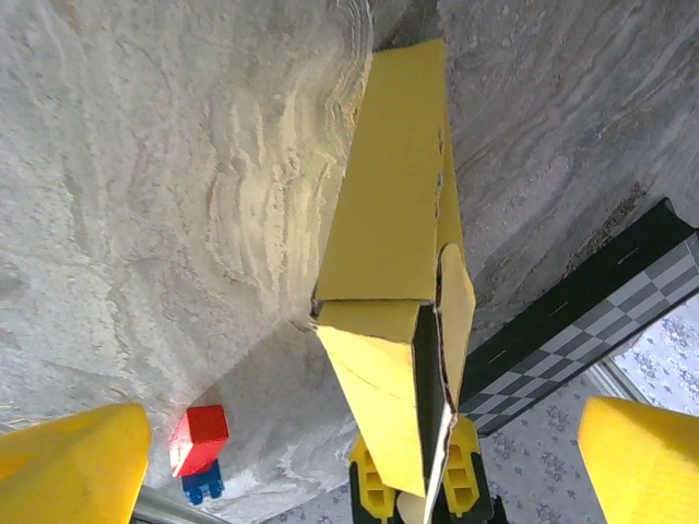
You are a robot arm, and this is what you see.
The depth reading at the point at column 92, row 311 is 0.232 metres.
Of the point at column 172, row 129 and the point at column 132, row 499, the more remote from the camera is the point at column 172, row 129.
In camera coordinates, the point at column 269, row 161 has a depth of 0.207 metres.
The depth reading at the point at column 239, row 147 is 0.196 metres.
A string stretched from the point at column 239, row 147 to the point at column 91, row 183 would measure 0.065 metres.
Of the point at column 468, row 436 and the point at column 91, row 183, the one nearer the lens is the point at column 91, row 183.
